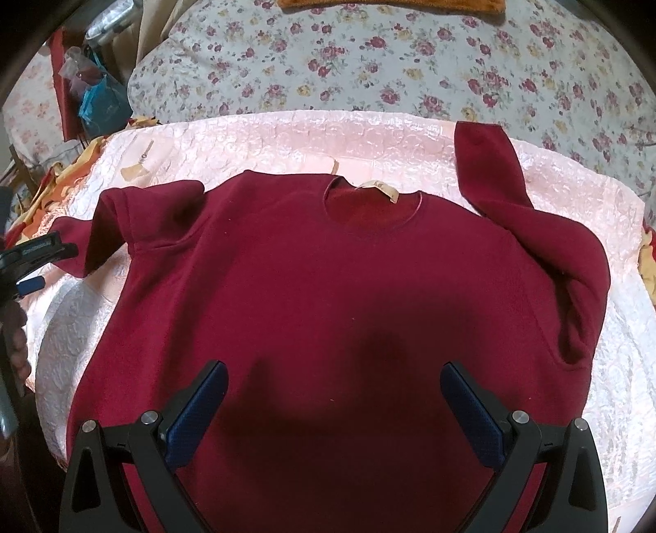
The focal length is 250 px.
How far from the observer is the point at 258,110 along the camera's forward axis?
1.117 feet

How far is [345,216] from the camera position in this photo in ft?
0.749

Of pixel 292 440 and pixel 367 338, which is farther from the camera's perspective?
pixel 367 338

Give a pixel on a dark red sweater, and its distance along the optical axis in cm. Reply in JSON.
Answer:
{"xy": [328, 287], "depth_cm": 17.3}

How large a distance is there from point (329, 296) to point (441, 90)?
343 mm

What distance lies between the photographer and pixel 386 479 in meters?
0.098

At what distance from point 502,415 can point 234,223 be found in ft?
0.781

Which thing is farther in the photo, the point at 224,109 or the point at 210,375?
the point at 224,109

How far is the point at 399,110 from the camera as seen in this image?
0.284 m

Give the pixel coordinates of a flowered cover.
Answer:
[410, 53]

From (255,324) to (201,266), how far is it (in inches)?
2.87

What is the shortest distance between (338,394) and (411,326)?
2.40 inches

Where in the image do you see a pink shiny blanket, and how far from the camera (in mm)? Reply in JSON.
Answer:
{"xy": [286, 139], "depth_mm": 323}

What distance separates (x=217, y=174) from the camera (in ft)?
1.066

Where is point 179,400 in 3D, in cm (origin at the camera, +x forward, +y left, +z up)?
(7.7, 5.7, -4.2)

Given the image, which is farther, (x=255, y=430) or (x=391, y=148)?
(x=391, y=148)

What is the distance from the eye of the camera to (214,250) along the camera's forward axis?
0.194m

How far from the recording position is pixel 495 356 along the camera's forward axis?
0.129 m

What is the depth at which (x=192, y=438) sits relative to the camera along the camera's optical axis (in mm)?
72

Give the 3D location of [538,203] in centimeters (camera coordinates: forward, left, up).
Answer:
(24.7, -29.0, 12.1)

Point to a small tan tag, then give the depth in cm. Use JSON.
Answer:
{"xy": [381, 186], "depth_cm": 25.0}
